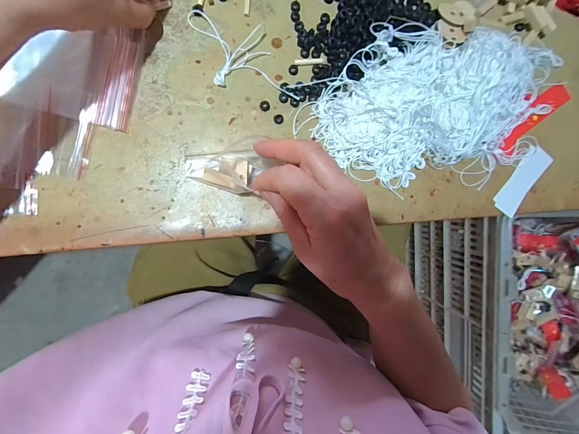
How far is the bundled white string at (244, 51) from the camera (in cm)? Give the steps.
Endpoints: (188, 13), (298, 99)
True span ≈ 14.3 cm
Apparent span = √((298 - 188)² + (99 - 13)²) = 140 px
Focal length ≈ 290 px
Distance from the camera = focal length · true span / apparent span = 290 · 14.3 / 140 = 29.6 cm
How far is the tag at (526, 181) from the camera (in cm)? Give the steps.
Endpoints: (544, 150), (500, 211)
True span ≈ 8.6 cm
Apparent span = √((544 - 500)² + (211 - 150)²) = 75 px
Distance from the camera = focal length · true span / apparent span = 290 · 8.6 / 75 = 33.3 cm
